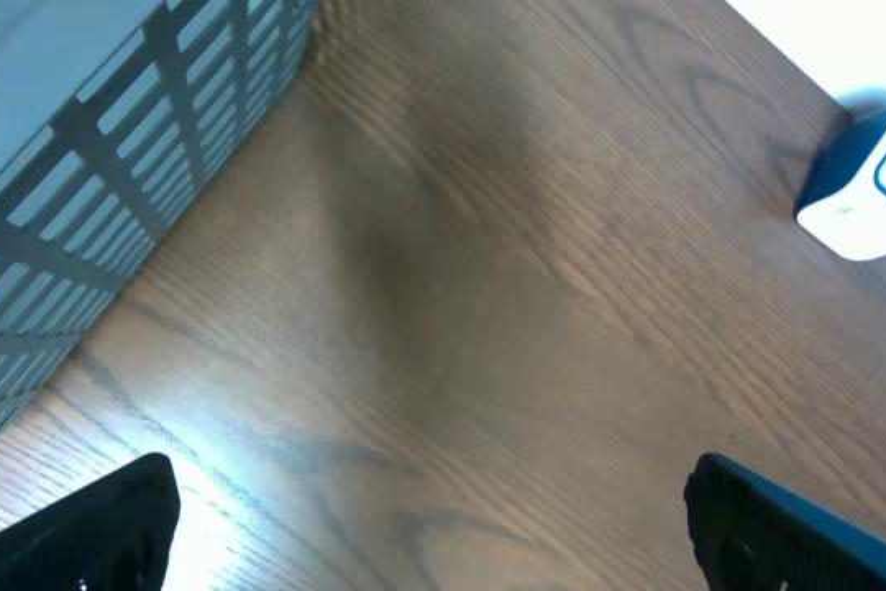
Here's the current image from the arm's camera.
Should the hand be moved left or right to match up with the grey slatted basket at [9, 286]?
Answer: Should be left.
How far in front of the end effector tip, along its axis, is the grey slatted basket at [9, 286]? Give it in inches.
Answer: 3.8 in in the pointing direction.
